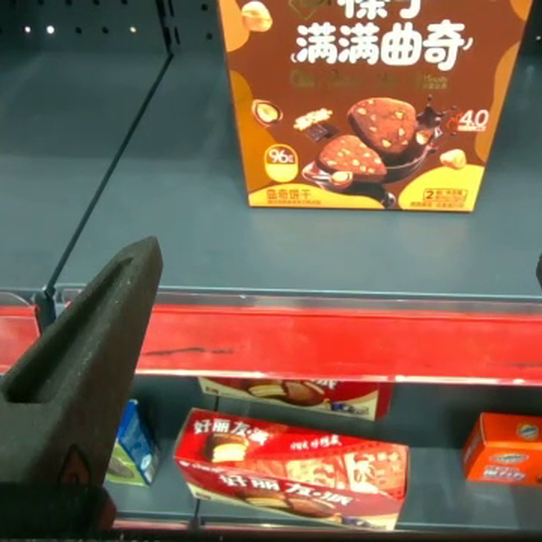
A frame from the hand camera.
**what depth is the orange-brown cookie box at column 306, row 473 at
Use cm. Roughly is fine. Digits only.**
51

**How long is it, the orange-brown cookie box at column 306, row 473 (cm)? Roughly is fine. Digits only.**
24

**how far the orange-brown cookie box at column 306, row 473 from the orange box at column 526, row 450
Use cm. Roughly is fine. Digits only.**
24

